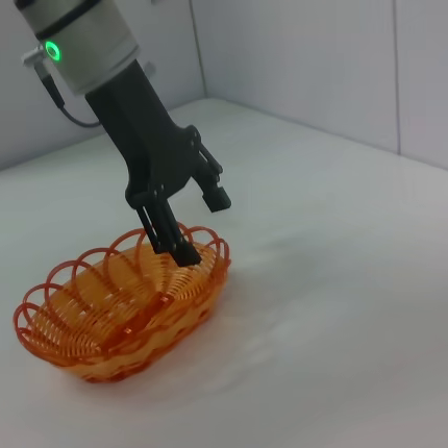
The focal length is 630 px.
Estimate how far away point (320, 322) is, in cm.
43.6
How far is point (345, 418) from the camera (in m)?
0.358
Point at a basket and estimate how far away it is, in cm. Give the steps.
Pixel: (124, 307)
Edges: (29, 352), (228, 256)
Size in pixels = √((228 - 29)² + (352 - 256)²) = 221 px
Real size ≈ 16.3 cm
Depth = focal length × real size / size in pixels = 630 × 16.3 / 221 = 46.5 cm
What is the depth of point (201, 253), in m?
0.506
